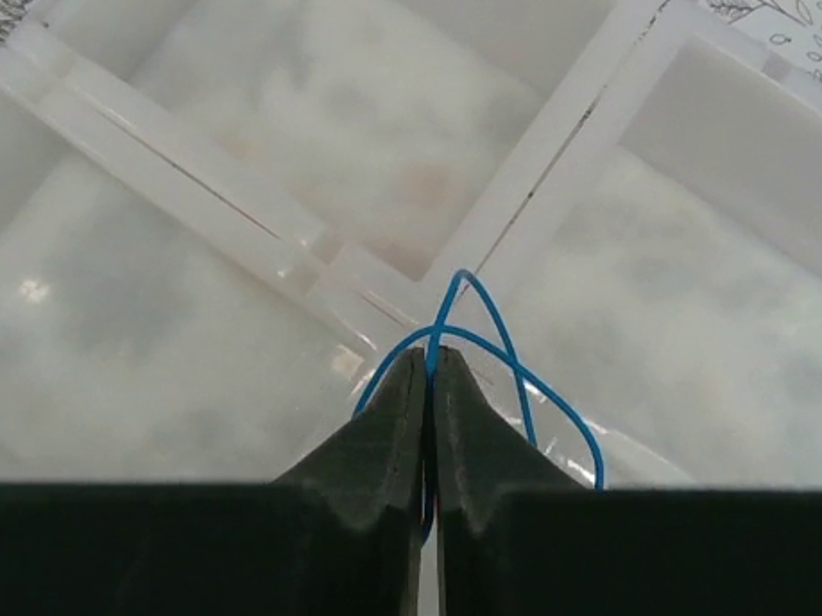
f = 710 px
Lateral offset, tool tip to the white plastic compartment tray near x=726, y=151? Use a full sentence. Taken left-right from the claw, the white plastic compartment tray near x=726, y=151 is located 0.09 m right.
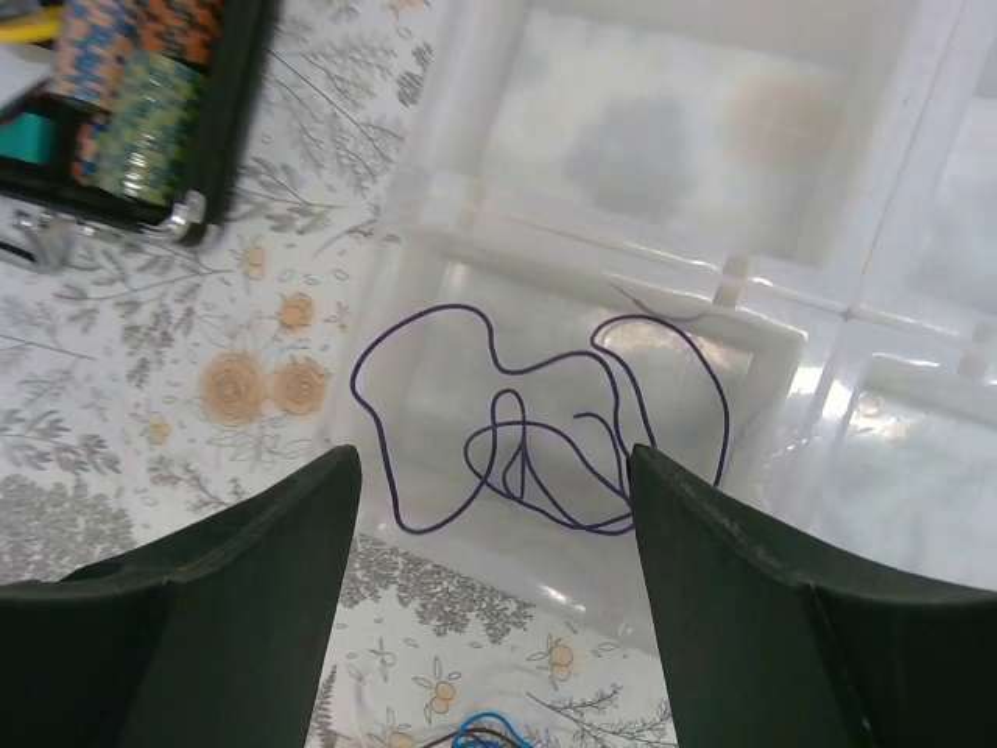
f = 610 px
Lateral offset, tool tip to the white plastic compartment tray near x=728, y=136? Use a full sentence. Taken left-right from the claw, the white plastic compartment tray near x=728, y=136 is located 0.10 m right.
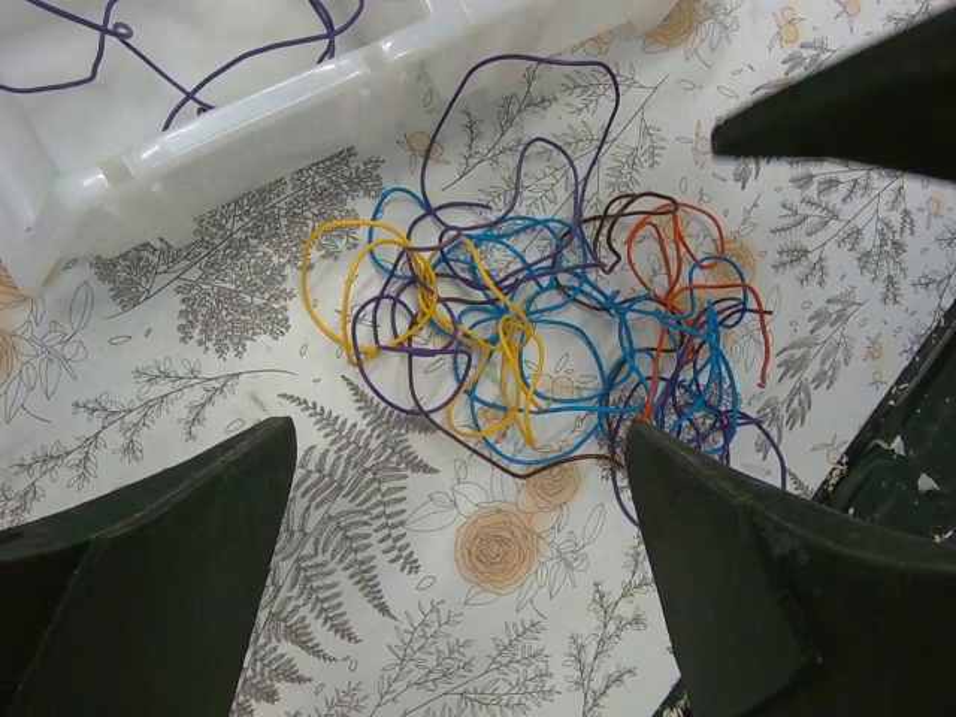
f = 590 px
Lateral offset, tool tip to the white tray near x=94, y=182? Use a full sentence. Taken left-right from the claw, the white tray near x=94, y=182 is located 0.11 m left.
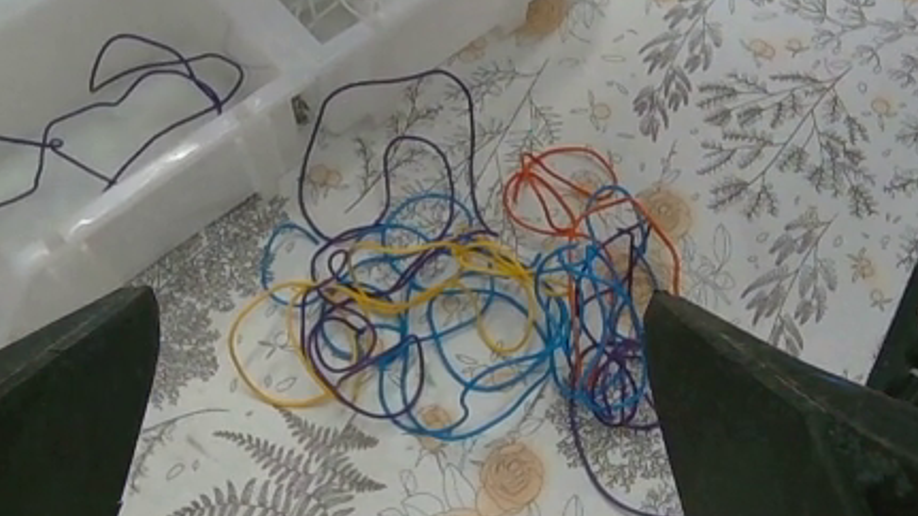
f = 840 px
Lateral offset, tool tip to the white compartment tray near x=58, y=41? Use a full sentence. Taken left-right from the claw, the white compartment tray near x=58, y=41 is located 0.16 m left.
